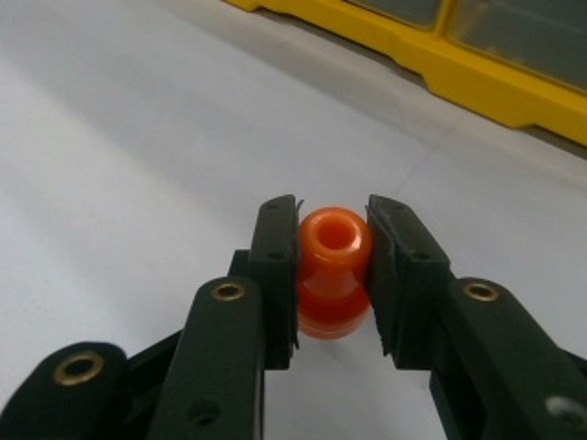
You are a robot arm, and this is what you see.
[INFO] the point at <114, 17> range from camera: 0.266 m
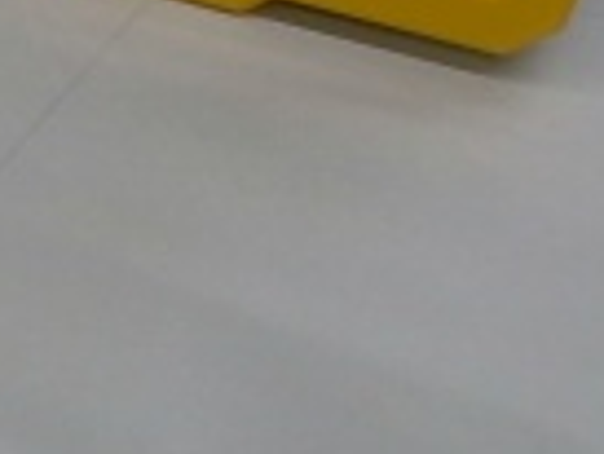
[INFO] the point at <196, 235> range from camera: 0.194 m
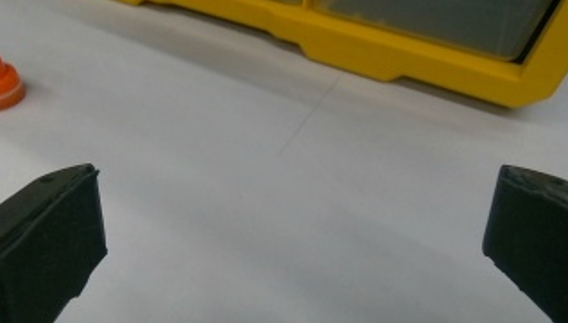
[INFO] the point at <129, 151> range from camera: 0.177 m
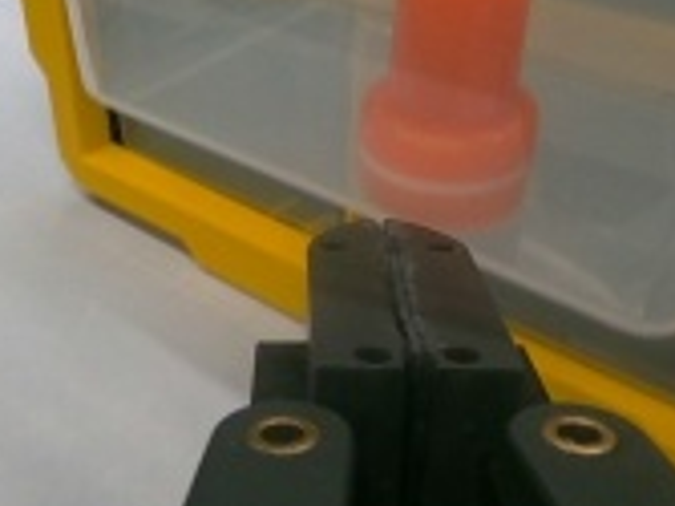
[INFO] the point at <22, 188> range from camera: 0.356 m
